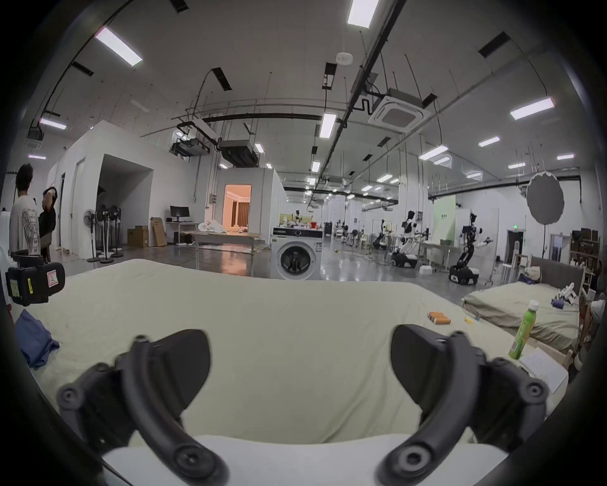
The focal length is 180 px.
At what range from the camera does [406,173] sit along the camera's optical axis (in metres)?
6.050

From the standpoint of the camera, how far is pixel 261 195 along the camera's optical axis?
262.48 inches

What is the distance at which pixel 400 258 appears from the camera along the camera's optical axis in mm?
4267

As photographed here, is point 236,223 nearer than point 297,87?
No

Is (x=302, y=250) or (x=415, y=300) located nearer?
(x=415, y=300)

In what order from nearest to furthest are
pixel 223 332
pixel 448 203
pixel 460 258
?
pixel 223 332
pixel 460 258
pixel 448 203

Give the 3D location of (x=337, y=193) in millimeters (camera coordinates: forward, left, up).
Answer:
(7683, -1495, 2218)

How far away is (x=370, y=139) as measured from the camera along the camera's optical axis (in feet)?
22.422

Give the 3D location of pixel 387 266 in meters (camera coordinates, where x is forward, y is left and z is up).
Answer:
(4.428, -2.224, -0.619)

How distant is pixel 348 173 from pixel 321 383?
9.326 meters

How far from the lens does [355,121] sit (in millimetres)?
5712

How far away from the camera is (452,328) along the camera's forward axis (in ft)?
1.484

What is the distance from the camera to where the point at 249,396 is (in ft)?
0.792

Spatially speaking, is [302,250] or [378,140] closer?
[302,250]

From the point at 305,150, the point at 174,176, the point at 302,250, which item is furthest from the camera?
the point at 305,150

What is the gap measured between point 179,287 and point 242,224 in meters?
6.743

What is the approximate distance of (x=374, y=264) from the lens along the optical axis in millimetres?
4676

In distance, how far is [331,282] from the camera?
0.991m

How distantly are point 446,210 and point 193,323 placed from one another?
588.9 cm

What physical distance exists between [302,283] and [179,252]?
4320mm

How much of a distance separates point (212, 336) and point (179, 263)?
3315 millimetres

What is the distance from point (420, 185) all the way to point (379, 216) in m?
2.392

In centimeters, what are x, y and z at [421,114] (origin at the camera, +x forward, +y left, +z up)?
(236.6, -227.2, 248.3)
